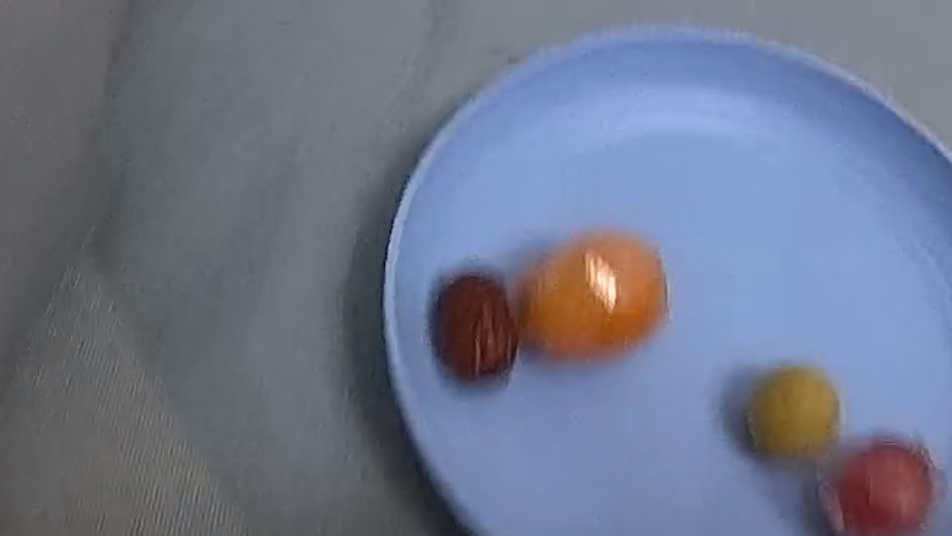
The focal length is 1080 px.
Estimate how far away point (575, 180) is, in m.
0.317
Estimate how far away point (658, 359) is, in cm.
29.3
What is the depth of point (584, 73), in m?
0.321
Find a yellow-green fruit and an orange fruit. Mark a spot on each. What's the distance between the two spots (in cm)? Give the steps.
Yellow-green fruit: at (791, 407), depth ≈ 27.0 cm
Orange fruit: at (599, 296), depth ≈ 27.4 cm
Gap across the image ≈ 6.1 cm
Depth gap = 27.4 − 27.0 = 0.4 cm
Total distance = √(gap across the image² + depth gap²) = √(6.1² + 0.4²) = 6.1 cm
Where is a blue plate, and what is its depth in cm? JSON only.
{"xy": [816, 231], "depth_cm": 31.0}
